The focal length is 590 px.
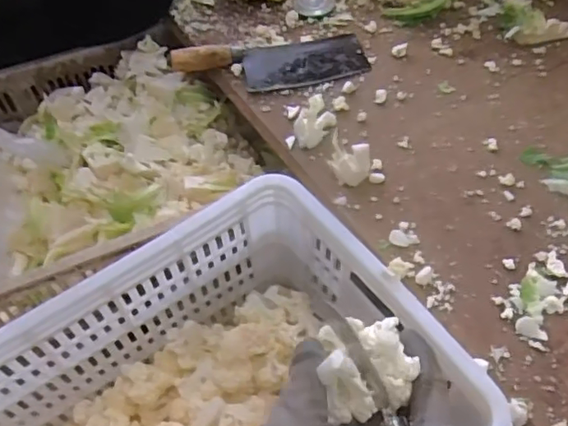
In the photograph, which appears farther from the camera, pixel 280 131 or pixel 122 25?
pixel 122 25

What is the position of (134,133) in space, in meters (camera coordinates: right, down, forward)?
(-0.192, -0.102, 0.754)

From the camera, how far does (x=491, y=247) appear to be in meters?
0.594

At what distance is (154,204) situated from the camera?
27.81 inches

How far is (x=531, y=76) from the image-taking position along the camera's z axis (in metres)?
0.738

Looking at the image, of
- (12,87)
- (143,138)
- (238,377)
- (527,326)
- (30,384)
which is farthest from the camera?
(12,87)

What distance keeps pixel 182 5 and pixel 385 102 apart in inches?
13.91

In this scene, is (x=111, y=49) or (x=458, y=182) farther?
(x=111, y=49)

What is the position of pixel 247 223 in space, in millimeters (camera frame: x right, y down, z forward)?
(-41, 11, 649)

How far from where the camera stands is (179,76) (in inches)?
34.31

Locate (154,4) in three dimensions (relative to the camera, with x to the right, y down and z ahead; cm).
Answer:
(-19.1, -30.9, 87.0)

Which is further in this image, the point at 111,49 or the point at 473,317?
the point at 111,49

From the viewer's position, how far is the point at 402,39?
0.798 m

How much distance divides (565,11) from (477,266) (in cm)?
44.6

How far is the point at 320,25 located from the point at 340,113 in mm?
177

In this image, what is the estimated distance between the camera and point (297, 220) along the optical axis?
2.121 feet

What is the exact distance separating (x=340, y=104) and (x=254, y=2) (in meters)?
0.240

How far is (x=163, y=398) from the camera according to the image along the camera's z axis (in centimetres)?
70.1

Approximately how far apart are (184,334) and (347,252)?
0.231 metres

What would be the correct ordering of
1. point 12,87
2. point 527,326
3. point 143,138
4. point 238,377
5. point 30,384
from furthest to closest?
point 12,87
point 143,138
point 238,377
point 30,384
point 527,326

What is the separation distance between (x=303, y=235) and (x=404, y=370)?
1.059 feet

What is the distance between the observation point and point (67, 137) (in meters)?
0.794

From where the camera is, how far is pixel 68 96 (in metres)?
0.863
